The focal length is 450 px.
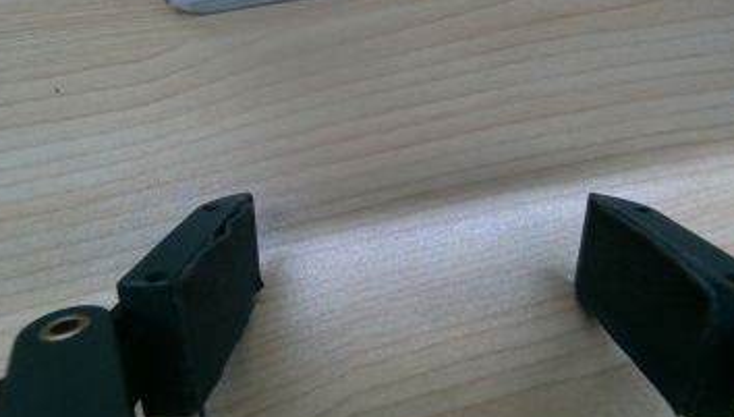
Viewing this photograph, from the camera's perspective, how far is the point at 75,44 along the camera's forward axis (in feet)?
0.477

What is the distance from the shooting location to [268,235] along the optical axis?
11.3cm

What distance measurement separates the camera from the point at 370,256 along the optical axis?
0.110 m

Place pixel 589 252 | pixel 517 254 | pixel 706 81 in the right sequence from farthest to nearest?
pixel 706 81 > pixel 517 254 > pixel 589 252

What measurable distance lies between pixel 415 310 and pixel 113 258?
0.075 meters

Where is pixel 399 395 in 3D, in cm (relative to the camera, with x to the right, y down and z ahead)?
(0.7, 3.9, 9.5)

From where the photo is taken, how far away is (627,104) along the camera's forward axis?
0.129 meters

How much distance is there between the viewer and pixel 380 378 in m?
0.097

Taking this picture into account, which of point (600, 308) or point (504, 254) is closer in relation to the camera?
point (600, 308)

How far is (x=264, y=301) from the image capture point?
0.105 metres

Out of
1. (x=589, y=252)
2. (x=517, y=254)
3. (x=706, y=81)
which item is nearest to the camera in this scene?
(x=589, y=252)

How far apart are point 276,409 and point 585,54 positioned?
13.3cm

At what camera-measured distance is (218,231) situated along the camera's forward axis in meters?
0.075

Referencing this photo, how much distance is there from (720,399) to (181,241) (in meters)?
0.084

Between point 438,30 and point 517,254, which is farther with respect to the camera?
point 438,30

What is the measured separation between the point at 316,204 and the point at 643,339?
0.250ft

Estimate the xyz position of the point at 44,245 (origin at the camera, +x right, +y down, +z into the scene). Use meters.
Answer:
(-0.081, 0.009, 0.113)

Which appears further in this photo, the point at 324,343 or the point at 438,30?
the point at 438,30

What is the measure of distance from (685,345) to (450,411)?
0.046m

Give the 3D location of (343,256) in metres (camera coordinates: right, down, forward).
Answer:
(-0.006, 0.012, 0.110)

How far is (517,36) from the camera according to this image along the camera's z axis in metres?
0.143

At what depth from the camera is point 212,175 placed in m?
0.121

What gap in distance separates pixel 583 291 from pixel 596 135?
48 millimetres
